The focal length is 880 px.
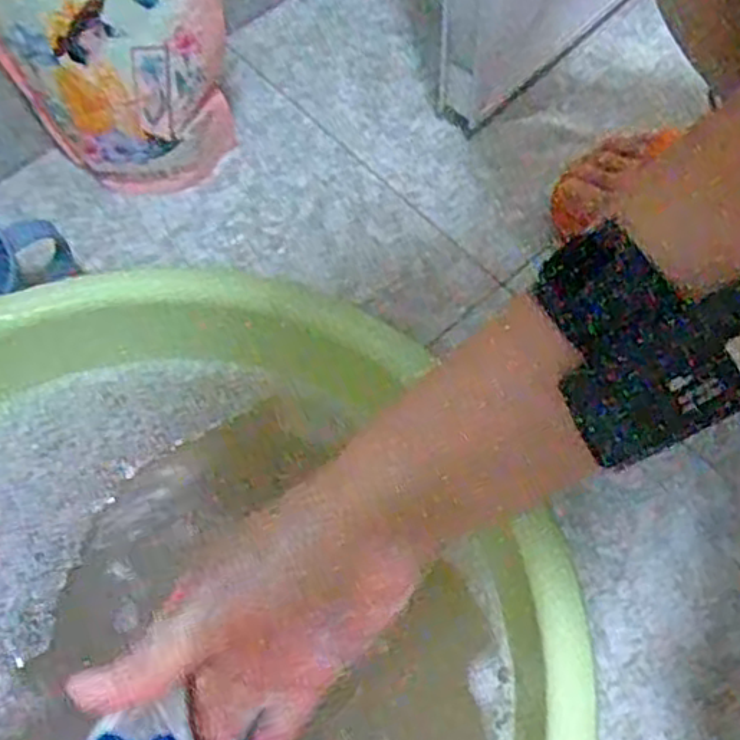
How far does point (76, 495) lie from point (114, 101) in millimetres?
241

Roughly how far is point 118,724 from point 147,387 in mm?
191

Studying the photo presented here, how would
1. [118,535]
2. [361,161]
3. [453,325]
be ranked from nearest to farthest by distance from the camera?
[118,535], [453,325], [361,161]

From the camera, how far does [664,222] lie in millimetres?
541

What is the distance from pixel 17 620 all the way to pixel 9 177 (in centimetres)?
31.6

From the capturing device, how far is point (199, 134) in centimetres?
56.5

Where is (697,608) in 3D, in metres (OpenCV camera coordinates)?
(0.175, 0.127, 0.460)

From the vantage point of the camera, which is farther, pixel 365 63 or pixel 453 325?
pixel 365 63

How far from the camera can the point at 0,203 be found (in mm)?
587

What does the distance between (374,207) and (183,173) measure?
127 mm

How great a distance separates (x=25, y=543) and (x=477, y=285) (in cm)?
30.0

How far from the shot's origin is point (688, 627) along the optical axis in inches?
17.98

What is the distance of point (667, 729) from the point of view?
437mm

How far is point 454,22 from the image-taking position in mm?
528

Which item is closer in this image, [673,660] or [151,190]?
[673,660]

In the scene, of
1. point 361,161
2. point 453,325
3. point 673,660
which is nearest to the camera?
point 673,660

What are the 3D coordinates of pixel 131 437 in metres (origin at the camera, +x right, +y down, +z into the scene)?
(-0.115, 0.033, 0.433)

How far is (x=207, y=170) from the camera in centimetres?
59.5

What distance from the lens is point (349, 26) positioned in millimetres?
646

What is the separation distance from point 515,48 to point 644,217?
144 mm

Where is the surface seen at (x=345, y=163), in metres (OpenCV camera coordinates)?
(-0.016, -0.141, 0.600)

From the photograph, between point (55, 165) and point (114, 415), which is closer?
point (114, 415)

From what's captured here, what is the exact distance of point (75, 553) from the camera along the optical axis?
40.8 cm
